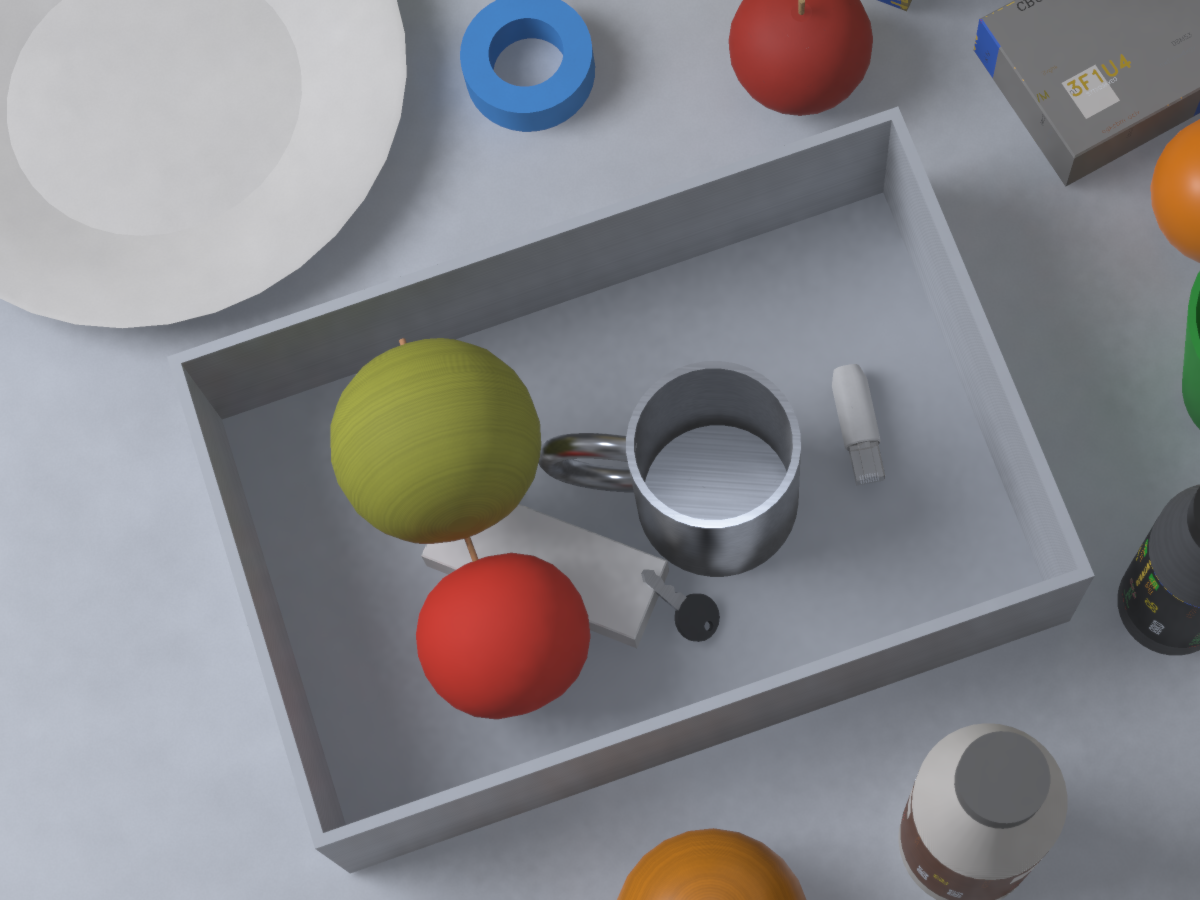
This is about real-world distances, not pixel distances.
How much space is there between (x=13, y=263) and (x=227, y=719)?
8.46 inches

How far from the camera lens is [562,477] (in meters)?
0.932

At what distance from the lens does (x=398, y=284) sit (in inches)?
36.08

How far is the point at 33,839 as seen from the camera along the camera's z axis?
93.9cm

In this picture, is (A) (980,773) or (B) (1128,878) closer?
(A) (980,773)

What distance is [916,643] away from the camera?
2.861ft

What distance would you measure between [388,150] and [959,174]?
0.240 m

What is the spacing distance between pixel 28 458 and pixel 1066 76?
457 millimetres

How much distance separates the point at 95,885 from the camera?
93.2 centimetres

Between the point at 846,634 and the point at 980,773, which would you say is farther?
the point at 846,634

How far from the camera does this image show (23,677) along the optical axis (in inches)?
37.74

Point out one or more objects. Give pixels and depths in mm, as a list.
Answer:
- plug (858, 423): 950 mm

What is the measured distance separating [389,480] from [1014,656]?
0.261m

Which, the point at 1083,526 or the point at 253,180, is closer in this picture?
the point at 1083,526

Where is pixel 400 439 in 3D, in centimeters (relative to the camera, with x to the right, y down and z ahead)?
(-7.2, -0.4, 85.5)

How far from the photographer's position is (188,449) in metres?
0.982

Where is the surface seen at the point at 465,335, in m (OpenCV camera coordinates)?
(-0.056, -0.048, 0.985)

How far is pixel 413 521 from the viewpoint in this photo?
870mm
